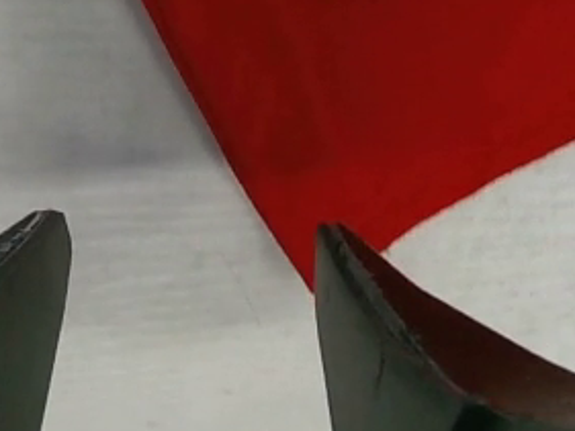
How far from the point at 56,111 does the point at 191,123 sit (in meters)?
0.03

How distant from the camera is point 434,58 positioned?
0.17 m

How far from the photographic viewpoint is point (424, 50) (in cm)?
16.6

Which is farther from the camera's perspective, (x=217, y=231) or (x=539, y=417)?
(x=217, y=231)

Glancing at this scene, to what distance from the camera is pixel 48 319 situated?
13.5 centimetres

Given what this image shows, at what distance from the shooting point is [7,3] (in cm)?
14.0

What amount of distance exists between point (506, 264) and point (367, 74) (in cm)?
7.2

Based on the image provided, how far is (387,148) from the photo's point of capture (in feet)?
0.59

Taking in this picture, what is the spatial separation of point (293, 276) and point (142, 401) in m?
0.05

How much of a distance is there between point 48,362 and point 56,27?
2.40 inches

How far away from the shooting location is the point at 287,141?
6.75 inches

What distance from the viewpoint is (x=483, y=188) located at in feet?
0.63

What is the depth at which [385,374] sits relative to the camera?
91mm

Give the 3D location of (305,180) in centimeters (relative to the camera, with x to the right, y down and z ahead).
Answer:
(0.4, -0.8, 17.9)

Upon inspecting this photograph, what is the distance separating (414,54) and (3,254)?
92mm

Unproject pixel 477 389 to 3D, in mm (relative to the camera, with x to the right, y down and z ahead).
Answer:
(17, 16, 77)

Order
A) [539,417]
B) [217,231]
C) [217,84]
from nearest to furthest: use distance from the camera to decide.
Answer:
1. [539,417]
2. [217,84]
3. [217,231]

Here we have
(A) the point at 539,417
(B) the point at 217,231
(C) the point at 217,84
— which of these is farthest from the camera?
(B) the point at 217,231

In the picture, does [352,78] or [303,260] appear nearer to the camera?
[352,78]

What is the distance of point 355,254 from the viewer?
0.12 m

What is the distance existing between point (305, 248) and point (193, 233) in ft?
0.09

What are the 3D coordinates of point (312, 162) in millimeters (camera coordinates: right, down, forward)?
(5, -12, 176)

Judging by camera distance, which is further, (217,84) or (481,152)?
(481,152)
